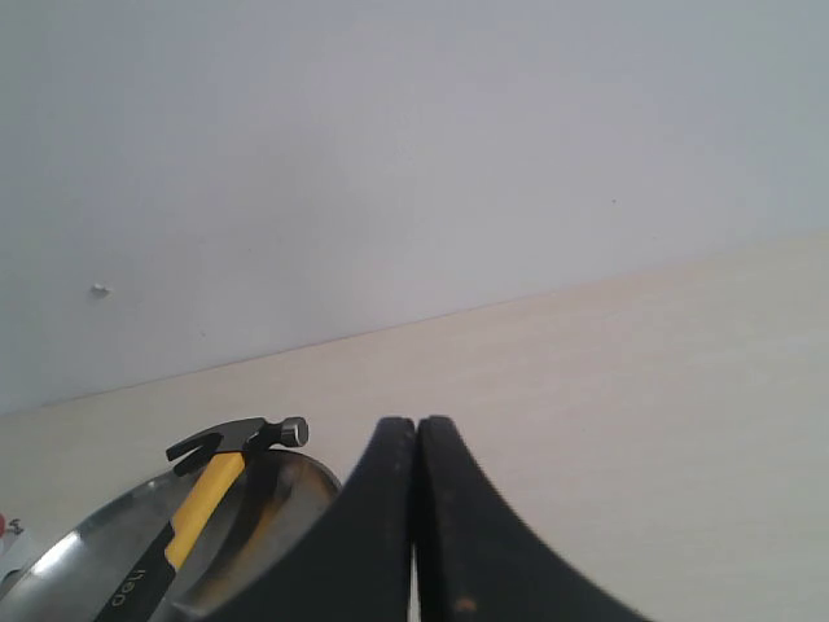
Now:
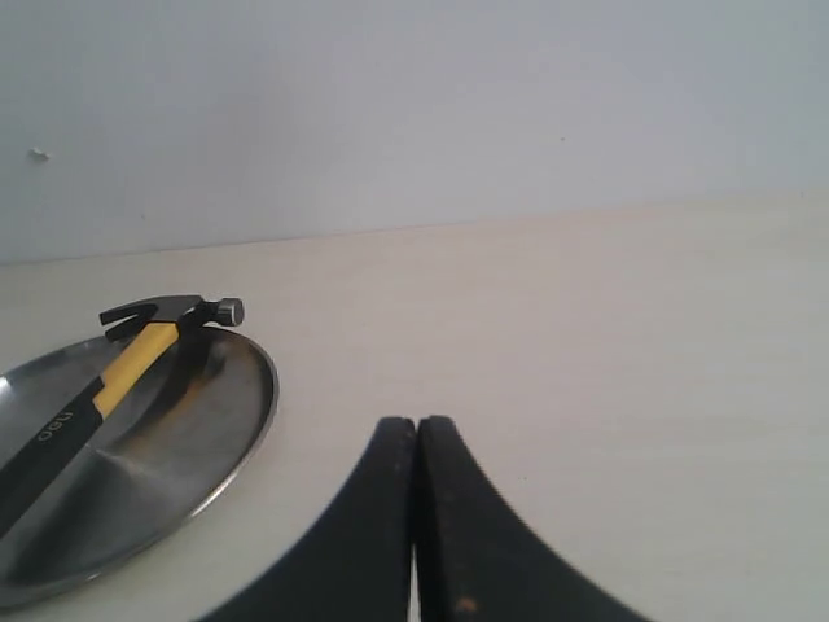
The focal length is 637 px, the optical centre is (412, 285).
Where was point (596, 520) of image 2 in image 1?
out of view
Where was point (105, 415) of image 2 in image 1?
[178, 567]
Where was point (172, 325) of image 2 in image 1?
[238, 455]
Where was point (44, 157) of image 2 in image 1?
[104, 291]
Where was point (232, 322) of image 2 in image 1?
[297, 442]
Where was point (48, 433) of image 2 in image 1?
[122, 596]
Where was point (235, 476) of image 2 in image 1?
out of view
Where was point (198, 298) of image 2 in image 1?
[262, 421]
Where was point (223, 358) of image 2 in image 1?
[291, 482]
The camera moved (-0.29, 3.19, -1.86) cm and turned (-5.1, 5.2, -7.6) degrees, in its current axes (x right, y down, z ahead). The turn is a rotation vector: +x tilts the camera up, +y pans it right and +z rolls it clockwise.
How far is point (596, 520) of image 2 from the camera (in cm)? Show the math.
Same point in image 1: out of view, so can't triangulate
Estimated depth ~ 33.8 cm
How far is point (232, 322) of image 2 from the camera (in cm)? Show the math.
Same point in image 1: (297, 442)
Lens distortion: small
Without the rotation = (297, 442) rotated by (5.1, -5.2, 7.6) degrees = (222, 366)
Disparity in y = 366 - 322 = 44 px
Pixels from centre = 366 - 285 = 81 px
Depth = (focal length * move down - pixels from centre * move ahead) / disparity = (637 * 3.19 - 81 * (-1.86)) / 44 = (2032.03 - (-150.66)) / 44 = 2182.69 / 44 = 49.6 cm
